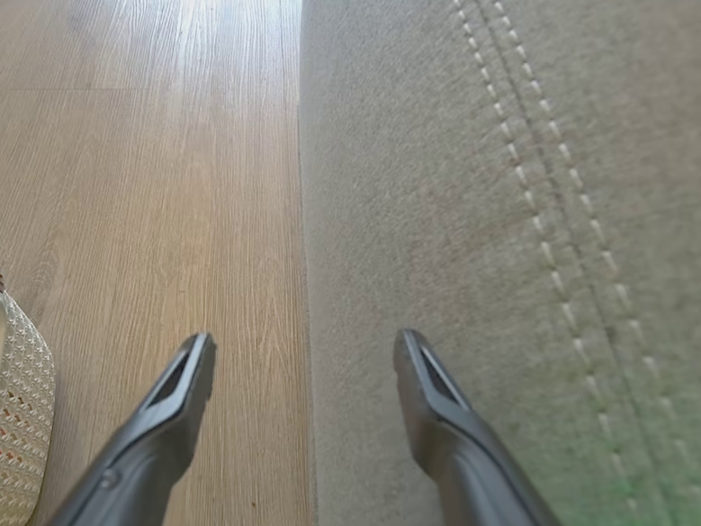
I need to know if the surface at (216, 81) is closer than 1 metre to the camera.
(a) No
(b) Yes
b
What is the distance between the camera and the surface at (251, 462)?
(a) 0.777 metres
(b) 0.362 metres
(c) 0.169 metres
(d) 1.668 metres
b
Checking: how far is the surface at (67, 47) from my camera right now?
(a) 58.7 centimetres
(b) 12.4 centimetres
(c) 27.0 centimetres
a
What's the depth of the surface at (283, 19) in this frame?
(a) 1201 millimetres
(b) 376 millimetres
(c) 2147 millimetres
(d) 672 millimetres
d
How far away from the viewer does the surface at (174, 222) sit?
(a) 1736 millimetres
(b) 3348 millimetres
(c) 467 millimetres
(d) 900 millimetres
c
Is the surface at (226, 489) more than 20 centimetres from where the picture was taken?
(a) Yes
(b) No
a
